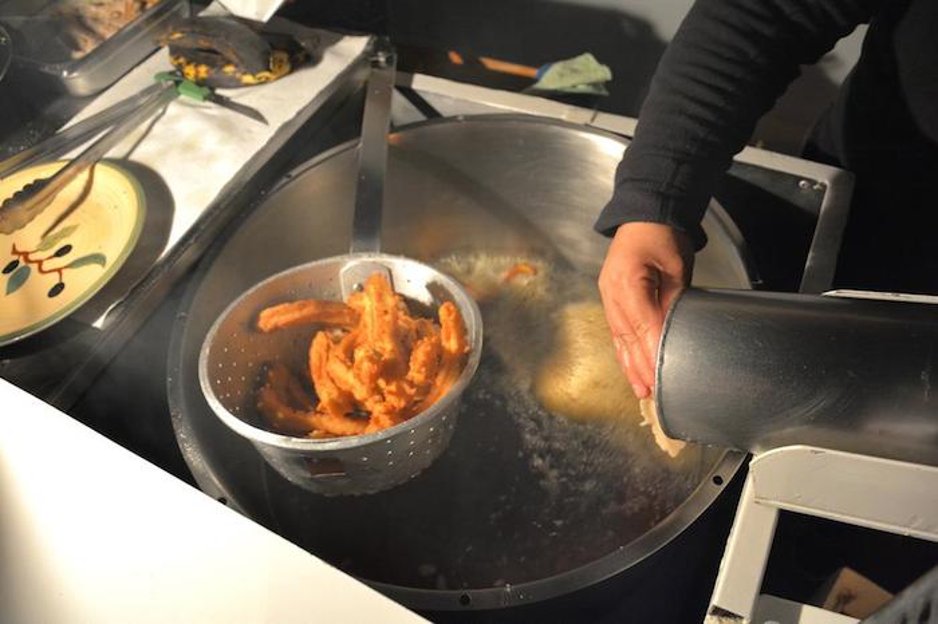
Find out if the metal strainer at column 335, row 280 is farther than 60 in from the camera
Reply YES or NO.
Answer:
NO.
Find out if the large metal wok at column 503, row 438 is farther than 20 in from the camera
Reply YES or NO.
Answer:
YES.
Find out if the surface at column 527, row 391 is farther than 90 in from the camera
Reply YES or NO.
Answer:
NO.
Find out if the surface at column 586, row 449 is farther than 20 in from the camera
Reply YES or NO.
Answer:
YES.
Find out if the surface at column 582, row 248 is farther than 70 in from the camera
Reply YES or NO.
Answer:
NO.
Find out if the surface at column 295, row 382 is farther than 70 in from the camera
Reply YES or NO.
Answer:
NO.
